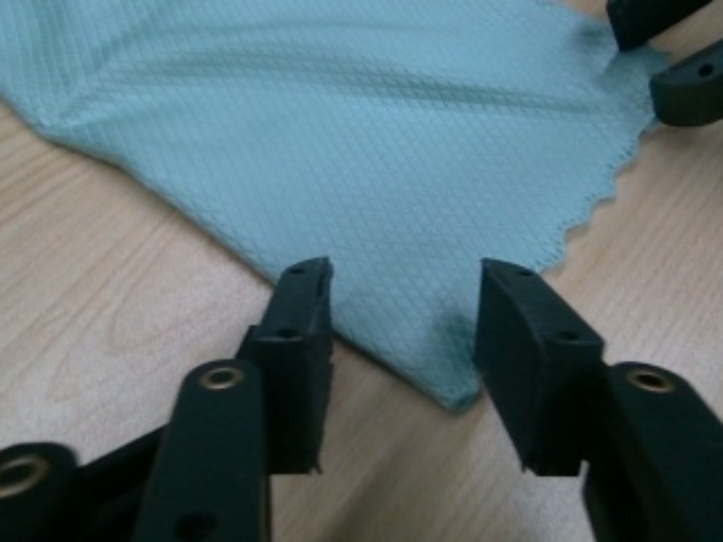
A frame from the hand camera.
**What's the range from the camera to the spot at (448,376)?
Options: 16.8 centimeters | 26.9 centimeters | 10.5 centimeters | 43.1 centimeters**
10.5 centimeters

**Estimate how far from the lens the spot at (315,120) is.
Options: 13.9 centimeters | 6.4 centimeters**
13.9 centimeters

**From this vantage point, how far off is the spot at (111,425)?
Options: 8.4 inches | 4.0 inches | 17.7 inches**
4.0 inches

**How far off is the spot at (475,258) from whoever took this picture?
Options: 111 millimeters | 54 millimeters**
111 millimeters

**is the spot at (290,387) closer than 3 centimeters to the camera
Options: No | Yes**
No

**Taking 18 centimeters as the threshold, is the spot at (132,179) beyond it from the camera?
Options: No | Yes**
No

